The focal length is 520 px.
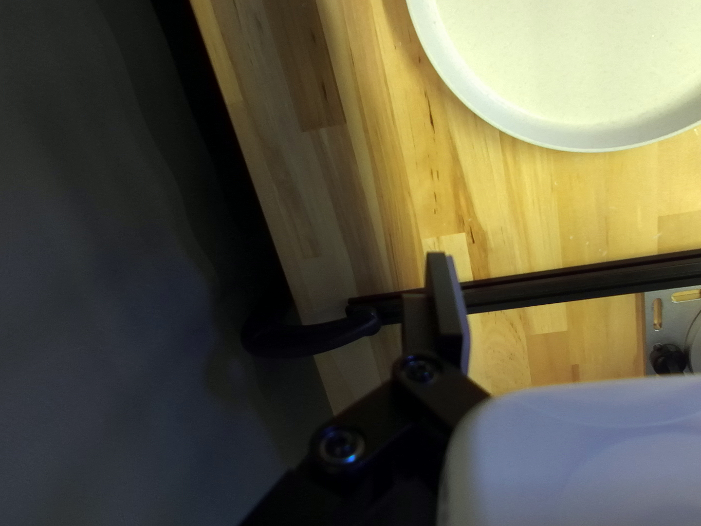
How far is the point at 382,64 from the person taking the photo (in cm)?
35.7

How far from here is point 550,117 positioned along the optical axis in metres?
0.349

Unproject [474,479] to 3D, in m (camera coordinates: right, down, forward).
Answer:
(0.016, 0.028, 0.067)

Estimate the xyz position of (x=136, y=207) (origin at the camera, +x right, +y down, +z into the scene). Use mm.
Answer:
(-170, -44, 429)

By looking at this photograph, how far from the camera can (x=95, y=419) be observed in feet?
1.183

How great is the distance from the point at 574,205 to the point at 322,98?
0.656ft

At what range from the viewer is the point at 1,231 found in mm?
321

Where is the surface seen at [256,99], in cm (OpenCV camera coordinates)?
(-6.7, -11.8, 38.4)

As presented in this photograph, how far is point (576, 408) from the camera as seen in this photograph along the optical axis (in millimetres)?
72

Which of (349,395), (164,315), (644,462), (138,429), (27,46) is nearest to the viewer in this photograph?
(644,462)

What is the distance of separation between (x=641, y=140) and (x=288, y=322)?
1.026 feet

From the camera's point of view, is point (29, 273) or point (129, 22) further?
point (129, 22)

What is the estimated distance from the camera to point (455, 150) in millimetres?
374

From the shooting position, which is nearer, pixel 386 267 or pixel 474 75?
pixel 474 75

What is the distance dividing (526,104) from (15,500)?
394mm

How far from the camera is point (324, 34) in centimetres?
35.6

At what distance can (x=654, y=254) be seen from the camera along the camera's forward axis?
38.2cm

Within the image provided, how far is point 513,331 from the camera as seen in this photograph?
43.4 cm

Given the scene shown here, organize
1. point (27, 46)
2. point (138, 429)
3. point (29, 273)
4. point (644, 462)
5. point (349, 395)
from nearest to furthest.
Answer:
point (644, 462)
point (29, 273)
point (27, 46)
point (138, 429)
point (349, 395)

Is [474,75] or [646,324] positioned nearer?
[474,75]

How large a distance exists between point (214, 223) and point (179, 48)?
0.528 feet

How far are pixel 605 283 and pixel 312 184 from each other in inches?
9.37

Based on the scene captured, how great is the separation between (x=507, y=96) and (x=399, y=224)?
0.122 m
